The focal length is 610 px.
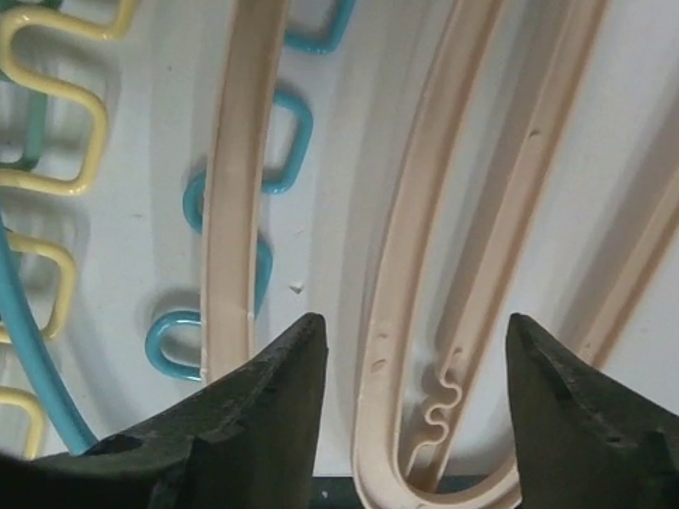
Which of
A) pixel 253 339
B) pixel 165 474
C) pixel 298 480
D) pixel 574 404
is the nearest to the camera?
pixel 165 474

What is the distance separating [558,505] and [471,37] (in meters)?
0.153

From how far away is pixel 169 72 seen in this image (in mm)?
200

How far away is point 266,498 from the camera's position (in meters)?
0.089

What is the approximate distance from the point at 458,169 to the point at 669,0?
0.326 feet

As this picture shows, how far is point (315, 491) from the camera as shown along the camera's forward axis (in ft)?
0.736

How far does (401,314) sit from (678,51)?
5.47 inches

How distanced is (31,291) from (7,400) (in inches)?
1.33

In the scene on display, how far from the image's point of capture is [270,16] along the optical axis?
17.6cm

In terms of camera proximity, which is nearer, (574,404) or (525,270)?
(574,404)

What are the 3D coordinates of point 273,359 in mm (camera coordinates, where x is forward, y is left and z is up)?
(112, 11, -19)

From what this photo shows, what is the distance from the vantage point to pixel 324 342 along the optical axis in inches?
5.42

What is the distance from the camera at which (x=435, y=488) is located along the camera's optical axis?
0.221 metres

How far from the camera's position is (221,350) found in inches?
7.48

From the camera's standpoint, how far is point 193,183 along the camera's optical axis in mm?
202

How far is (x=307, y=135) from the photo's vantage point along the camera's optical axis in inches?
8.01

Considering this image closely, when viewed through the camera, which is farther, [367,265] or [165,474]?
[367,265]

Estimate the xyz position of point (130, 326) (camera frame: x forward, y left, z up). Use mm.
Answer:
(212, 68, -24)

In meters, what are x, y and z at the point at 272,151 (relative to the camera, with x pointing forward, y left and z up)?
(0.205, 0.021, 0.034)

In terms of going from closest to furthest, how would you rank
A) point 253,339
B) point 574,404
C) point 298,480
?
point 574,404, point 298,480, point 253,339

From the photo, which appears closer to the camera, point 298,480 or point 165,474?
point 165,474

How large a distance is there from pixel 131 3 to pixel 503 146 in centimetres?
12.5
